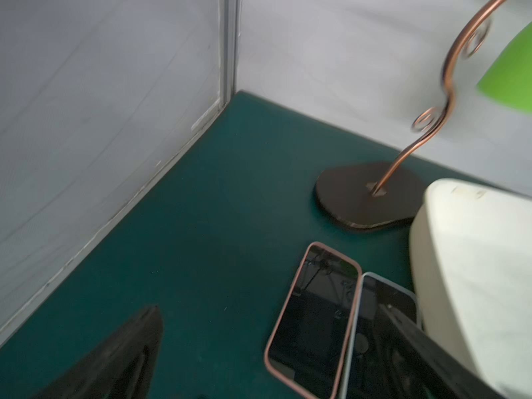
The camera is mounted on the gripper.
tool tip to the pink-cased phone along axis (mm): 177
